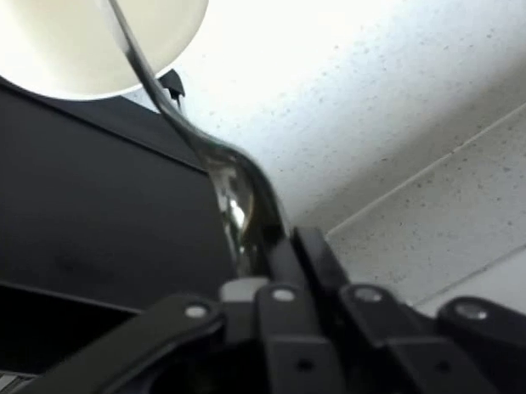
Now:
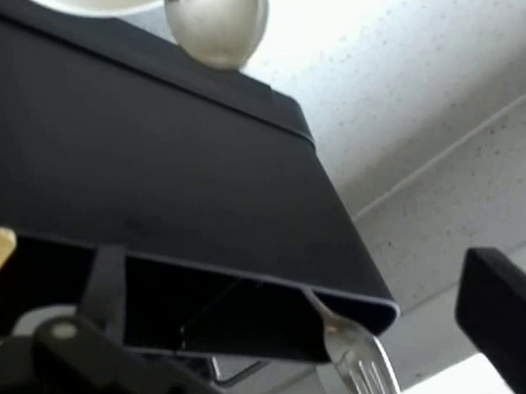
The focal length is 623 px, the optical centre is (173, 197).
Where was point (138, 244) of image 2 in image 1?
[72, 287]
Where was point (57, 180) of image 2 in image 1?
[3, 227]
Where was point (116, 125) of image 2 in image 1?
[63, 175]
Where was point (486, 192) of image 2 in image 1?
[411, 240]
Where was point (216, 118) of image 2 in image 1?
[157, 168]
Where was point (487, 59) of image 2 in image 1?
[414, 120]
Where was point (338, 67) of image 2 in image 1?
[279, 120]
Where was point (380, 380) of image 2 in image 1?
out of view
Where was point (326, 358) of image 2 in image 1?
hidden
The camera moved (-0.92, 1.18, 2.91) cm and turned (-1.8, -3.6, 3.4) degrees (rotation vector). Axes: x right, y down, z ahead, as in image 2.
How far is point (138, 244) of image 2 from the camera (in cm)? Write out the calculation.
In image 1: (72, 287)
Lens distortion: small
Corrected for the turn = (72, 287) rotated by (1.8, 3.6, -3.4) degrees = (117, 271)
Disparity in y = 271 - 244 = 27 px
Pixels from centre = 271 - 197 = 74 px
Depth = (focal length * move down - pixels from centre * move ahead) / disparity = (623 * 1.18 - 74 * 2.91) / 27 = (735.14 - 215.34) / 27 = 519.8 / 27 = 19.3 cm
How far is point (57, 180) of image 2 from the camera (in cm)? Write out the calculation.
In image 1: (3, 227)
Lens distortion: small
Corrected for the turn = (3, 227) rotated by (1.8, 3.6, -3.4) degrees = (46, 216)
Disparity in y = 216 - 180 = 36 px
Pixels from centre = 216 - 197 = 19 px
Depth = (focal length * move down - pixels from centre * move ahead) / disparity = (623 * 1.18 - 19 * 2.91) / 36 = (735.14 - 55.29) / 36 = 679.85 / 36 = 18.9 cm
